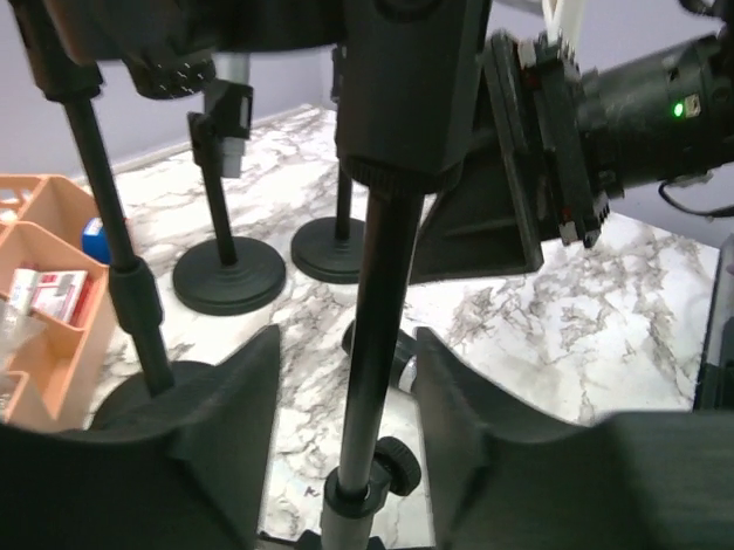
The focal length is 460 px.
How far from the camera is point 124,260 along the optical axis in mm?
236

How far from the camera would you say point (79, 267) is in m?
0.402

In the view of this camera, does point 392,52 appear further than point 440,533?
No

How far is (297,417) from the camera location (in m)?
0.352

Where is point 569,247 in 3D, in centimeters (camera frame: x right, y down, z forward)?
(25.9, -3.5, 58.3)

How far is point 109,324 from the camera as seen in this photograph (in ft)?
1.292

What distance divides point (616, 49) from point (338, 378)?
56.9 centimetres

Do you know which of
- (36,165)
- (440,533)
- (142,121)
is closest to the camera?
(440,533)

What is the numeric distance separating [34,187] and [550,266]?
1.803 feet

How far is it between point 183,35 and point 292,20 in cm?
1.5

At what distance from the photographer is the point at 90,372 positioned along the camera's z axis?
1.143ft

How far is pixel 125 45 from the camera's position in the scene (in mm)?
67

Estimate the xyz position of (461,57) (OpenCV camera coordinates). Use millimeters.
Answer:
(13, -29, 60)

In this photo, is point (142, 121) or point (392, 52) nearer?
point (392, 52)

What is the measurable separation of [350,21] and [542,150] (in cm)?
16.0

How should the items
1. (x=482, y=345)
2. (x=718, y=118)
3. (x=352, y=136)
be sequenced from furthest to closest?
(x=482, y=345), (x=718, y=118), (x=352, y=136)

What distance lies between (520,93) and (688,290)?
47.1 cm

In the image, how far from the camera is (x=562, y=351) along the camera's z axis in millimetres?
433

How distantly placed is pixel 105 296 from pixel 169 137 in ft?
1.319

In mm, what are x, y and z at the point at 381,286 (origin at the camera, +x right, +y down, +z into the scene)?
(3, 2, 91)

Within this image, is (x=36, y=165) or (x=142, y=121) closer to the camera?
(x=36, y=165)

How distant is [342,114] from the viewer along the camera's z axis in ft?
0.230

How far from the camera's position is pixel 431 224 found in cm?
23.2
